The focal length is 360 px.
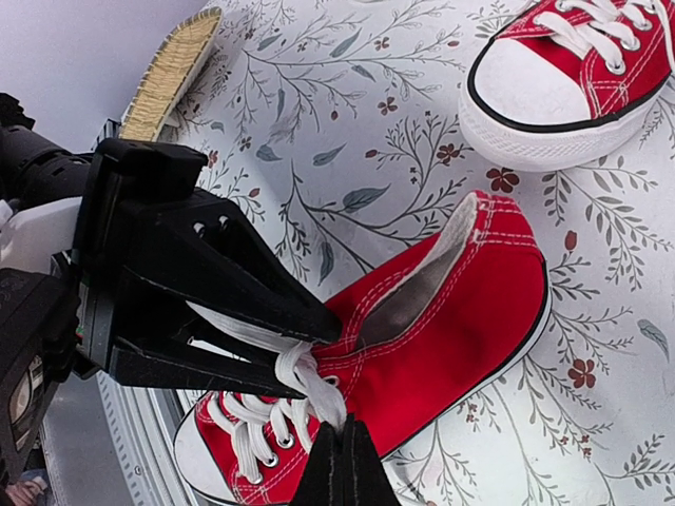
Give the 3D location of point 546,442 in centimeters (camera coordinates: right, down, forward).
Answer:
(9.5, 8.8, 13.0)

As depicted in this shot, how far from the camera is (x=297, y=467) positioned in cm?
16.2

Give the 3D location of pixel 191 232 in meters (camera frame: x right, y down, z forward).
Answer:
(-0.049, -0.006, 0.112)

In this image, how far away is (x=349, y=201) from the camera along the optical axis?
0.721 ft

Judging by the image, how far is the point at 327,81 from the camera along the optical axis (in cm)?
25.8

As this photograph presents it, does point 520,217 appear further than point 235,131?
No

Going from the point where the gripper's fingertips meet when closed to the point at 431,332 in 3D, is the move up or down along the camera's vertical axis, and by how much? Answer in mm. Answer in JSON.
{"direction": "up", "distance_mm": 21}

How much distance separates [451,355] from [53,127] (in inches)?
29.88

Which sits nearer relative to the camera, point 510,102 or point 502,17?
point 510,102

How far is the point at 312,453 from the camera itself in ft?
0.24

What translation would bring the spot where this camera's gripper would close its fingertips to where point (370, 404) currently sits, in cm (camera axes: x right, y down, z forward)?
(1.2, 1.3, 4.9)

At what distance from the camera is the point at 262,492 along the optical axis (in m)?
0.17

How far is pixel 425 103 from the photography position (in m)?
0.21

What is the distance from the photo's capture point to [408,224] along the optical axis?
19.5 centimetres

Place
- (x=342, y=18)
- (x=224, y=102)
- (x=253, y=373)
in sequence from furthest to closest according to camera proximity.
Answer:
(x=224, y=102)
(x=342, y=18)
(x=253, y=373)

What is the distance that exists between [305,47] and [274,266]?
23.4 cm

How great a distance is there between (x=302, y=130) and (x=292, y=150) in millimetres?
17

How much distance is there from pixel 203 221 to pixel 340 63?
0.19m

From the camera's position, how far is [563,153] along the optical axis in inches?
5.10

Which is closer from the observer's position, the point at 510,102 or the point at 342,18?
the point at 510,102

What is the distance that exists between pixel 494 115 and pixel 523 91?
1.8 centimetres

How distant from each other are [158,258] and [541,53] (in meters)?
0.18

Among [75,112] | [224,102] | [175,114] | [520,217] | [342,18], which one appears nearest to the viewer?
[520,217]

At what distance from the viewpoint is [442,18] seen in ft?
0.70

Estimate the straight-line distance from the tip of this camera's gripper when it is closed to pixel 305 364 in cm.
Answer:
4.3

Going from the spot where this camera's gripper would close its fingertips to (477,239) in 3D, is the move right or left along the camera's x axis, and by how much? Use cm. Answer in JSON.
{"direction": "right", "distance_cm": 4.1}

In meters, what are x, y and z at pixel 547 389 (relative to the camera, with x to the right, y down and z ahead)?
(0.095, 0.063, 0.137)
